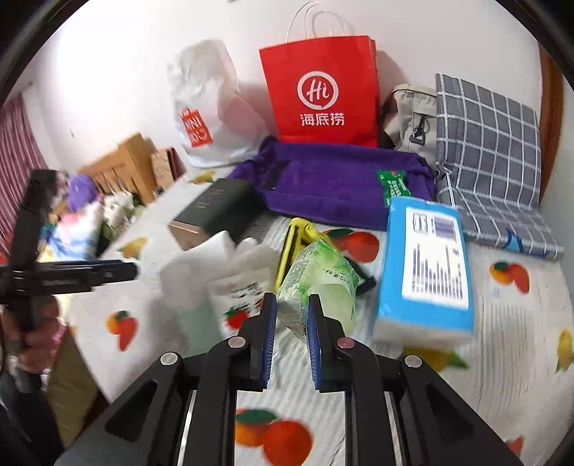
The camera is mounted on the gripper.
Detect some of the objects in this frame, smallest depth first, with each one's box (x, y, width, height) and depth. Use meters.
- blue and white box: [373, 196, 101, 154]; 0.147 m
- white plastic bag: [207, 268, 68, 70]; 0.201 m
- dark green box: [169, 179, 95, 72]; 0.286 m
- beige backpack: [380, 84, 56, 85]; 0.340 m
- green snack packet: [376, 170, 36, 38]; 0.346 m
- red paper bag: [260, 35, 119, 111]; 0.358 m
- purple fabric bin: [230, 137, 206, 93]; 0.373 m
- white plastic bag: [168, 39, 100, 129]; 0.419 m

